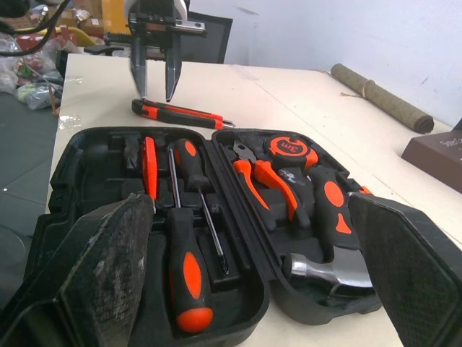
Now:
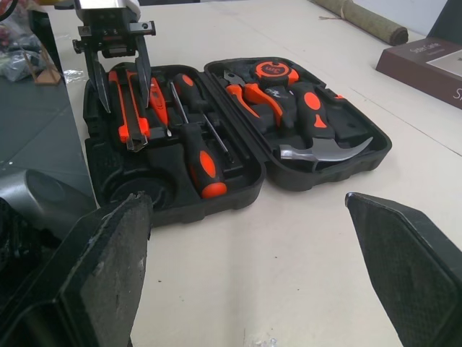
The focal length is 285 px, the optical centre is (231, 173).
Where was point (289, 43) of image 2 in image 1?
[308, 115]
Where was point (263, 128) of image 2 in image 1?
[271, 222]
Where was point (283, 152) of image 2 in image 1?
[295, 264]
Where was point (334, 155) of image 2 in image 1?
[360, 277]
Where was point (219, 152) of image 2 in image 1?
[211, 252]
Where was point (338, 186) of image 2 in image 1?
[363, 320]
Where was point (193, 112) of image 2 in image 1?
[189, 190]
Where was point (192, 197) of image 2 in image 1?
[161, 326]
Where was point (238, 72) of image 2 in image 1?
[250, 144]
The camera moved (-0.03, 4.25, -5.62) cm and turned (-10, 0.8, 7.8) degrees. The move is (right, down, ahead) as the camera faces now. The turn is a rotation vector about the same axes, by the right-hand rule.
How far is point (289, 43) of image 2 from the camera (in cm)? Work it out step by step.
In image 1: (308, 115)
Lens distortion: small
Without the rotation = (308, 115) rotated by (10, -0.8, -7.8) degrees = (295, 51)
Shift in y = 51 - 43 = 8 px, too small to triangulate
Depth by eye ≈ 56.0 cm
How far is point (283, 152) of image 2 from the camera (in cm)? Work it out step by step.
In image 1: (295, 264)
Lens distortion: small
Without the rotation = (295, 264) rotated by (10, -0.8, -7.8) degrees = (297, 203)
Shift in y = 203 - 152 = 51 px
Pixels from centre = 203 - 173 = 30 px
Depth = (focal length * move down - pixels from centre * move ahead) / shift = (285 * 4.25 - 30 * (-5.62)) / 51 = (1211.25 - (-168.6)) / 51 = 1379.85 / 51 = 27.1 cm
